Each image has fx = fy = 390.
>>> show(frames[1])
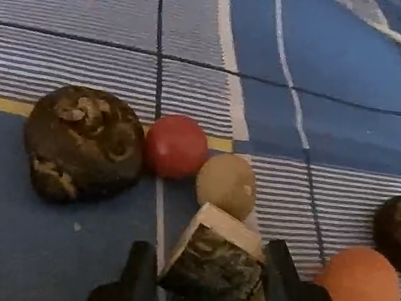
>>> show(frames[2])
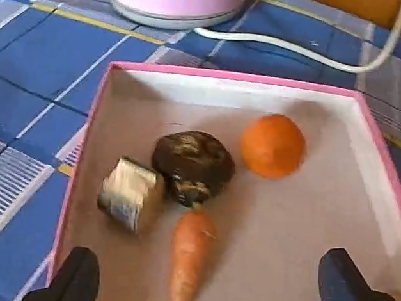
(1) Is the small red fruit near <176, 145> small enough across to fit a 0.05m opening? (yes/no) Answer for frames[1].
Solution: Yes.
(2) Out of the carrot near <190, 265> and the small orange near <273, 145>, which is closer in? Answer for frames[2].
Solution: carrot
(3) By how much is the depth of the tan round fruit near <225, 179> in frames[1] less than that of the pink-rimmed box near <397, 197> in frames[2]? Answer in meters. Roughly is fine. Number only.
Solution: 0.07
